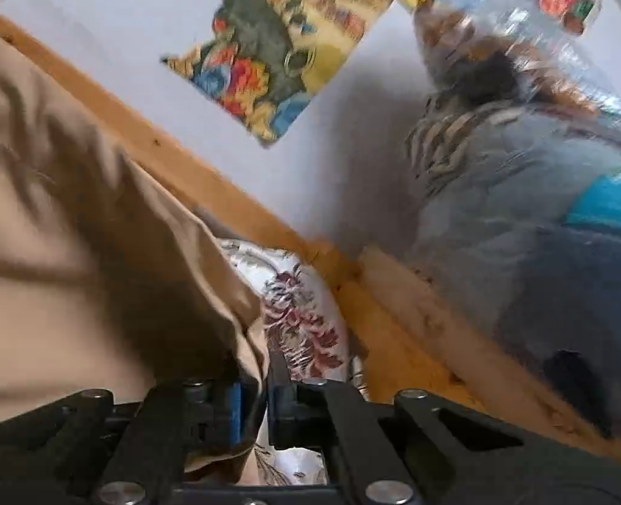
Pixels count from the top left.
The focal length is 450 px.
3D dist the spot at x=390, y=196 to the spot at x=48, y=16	67.8 centimeters
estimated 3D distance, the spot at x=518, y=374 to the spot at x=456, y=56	42.2 centimeters
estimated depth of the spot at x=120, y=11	60.7 centimeters
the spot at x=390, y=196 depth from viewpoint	83.9 centimeters
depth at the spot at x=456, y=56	57.5 centimeters
